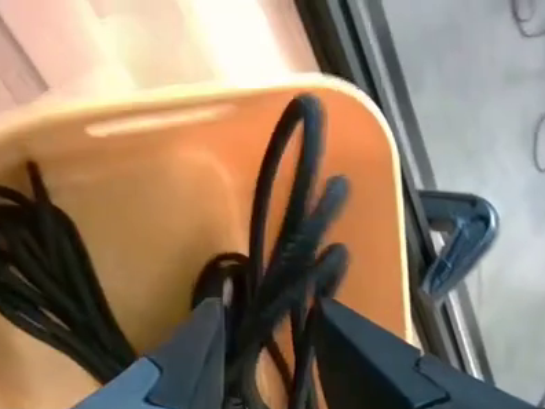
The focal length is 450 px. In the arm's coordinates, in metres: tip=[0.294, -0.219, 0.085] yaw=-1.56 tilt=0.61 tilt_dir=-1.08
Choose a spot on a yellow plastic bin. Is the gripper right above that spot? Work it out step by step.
Yellow plastic bin: pixel (147, 159)
Where the gripper would land: (143, 272)
Offset right in the image ≈ 0.001 m
Offset up in the image ≈ 0.046 m
Image right, in the arm's axes = (cos(yaw), sin(yaw)) = (cos(-1.56), sin(-1.56)) = (0.011, -1.000)
Image up, in the arm's axes = (-sin(yaw), cos(yaw)) = (1.000, 0.011)
Move = offset right · image right + offset up · image up = 0.001 · (0.011, -1.000) + 0.046 · (1.000, 0.011) = (0.046, 0.000) m
Goal = tip + move = (0.294, -0.219) + (0.046, 0.000) = (0.340, -0.219) m
Length of the move = √(0.046² + 0.000²) = 0.046 m
Lined up (within 0.02 m)? 0.046 ≥ 0.02, so no
